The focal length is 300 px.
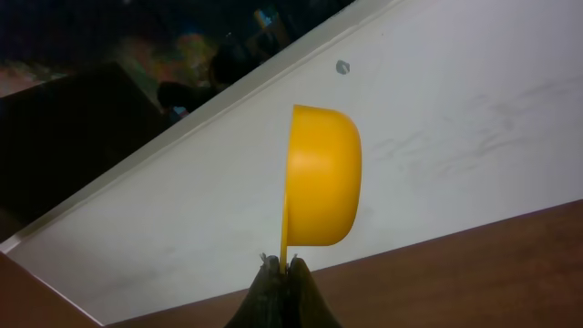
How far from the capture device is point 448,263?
454mm

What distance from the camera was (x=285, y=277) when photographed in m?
0.081

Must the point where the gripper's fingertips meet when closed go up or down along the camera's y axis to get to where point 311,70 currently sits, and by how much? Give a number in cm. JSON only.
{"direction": "up", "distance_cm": 16.3}

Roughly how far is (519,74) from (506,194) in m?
0.181

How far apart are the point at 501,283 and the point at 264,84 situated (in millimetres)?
424

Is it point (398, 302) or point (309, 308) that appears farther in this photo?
point (398, 302)

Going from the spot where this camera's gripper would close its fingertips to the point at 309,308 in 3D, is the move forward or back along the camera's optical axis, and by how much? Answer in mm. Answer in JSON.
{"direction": "back", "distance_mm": 33}

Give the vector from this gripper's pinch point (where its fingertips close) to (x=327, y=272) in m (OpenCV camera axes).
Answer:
(0.076, 0.181, 0.489)

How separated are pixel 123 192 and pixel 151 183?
0.269 feet

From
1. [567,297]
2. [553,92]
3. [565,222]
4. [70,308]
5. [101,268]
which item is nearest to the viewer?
[567,297]

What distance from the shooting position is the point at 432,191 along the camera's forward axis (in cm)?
46.3

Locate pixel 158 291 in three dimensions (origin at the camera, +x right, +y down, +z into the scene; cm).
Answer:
(-34.3, 33.4, 76.9)

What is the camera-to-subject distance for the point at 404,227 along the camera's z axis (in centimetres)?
50.8

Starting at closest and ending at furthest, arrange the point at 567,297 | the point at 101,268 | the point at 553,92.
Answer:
the point at 567,297
the point at 553,92
the point at 101,268

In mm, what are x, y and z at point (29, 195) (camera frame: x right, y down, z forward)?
(-747, 92, 843)

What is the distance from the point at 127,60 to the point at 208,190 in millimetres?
743

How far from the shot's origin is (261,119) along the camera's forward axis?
463 millimetres

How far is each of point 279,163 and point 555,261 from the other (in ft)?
1.306

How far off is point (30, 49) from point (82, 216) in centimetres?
83.3

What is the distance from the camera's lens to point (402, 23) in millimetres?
357

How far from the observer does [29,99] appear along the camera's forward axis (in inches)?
37.71

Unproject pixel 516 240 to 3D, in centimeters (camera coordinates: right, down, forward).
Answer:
(33.0, 11.1, 42.5)

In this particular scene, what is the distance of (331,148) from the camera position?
10.0 cm

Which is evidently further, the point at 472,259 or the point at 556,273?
the point at 472,259

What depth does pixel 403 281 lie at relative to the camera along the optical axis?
1.559 feet

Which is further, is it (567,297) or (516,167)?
(516,167)

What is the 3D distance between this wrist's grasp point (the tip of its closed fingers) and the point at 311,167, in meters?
0.035
